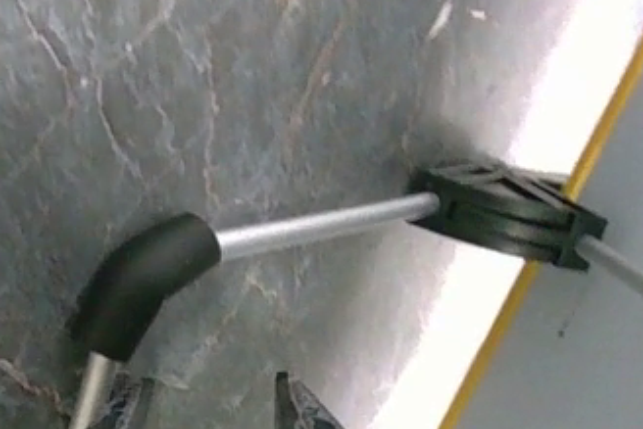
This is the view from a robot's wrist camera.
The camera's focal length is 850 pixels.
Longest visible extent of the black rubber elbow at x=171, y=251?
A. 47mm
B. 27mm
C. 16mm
B
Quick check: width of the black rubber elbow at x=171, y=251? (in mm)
11mm
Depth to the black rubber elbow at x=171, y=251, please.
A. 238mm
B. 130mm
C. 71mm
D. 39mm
B
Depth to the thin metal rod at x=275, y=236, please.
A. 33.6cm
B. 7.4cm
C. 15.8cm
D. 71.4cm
C
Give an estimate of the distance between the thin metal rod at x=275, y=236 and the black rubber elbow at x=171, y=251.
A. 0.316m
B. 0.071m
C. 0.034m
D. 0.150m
C
